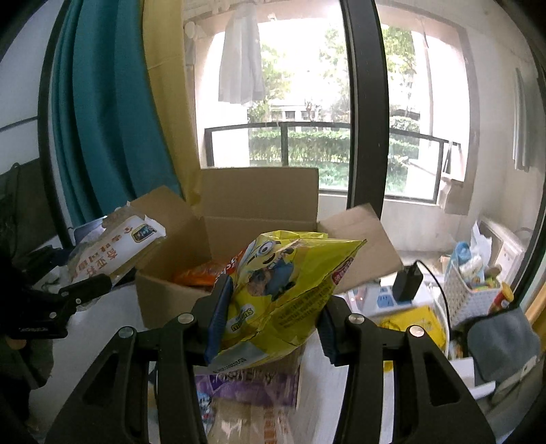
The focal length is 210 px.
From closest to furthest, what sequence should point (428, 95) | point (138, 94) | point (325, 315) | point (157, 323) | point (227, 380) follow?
point (325, 315) → point (227, 380) → point (157, 323) → point (138, 94) → point (428, 95)

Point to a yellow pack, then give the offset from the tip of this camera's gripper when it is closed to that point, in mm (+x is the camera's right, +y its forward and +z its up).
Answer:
(416,320), offset (218, 106, -110)

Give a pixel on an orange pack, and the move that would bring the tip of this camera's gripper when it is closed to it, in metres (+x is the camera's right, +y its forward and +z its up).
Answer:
(201, 277), offset (-0.136, 0.258, -0.069)

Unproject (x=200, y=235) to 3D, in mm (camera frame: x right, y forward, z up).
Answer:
(-164, 473, -29)

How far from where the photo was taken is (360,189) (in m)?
0.393

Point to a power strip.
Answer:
[370, 300]

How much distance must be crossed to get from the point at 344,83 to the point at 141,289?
185.0 cm

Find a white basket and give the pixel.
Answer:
(467, 293)

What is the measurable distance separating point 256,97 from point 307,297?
1.141 metres

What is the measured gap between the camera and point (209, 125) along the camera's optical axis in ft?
6.002

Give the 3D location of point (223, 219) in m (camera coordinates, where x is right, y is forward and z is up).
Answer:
(-0.108, 0.477, 0.010)

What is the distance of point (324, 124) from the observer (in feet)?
5.266

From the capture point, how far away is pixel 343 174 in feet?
5.809

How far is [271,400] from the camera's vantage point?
0.620ft

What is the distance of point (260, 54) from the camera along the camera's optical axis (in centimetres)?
84.3

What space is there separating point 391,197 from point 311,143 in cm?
90.4

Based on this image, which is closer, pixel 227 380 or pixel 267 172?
pixel 227 380

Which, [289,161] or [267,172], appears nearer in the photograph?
[267,172]

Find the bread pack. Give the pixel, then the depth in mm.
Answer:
[113,249], 156 mm

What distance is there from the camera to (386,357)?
0.061m

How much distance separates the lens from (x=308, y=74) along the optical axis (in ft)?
4.620

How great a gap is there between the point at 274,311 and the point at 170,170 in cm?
44.6
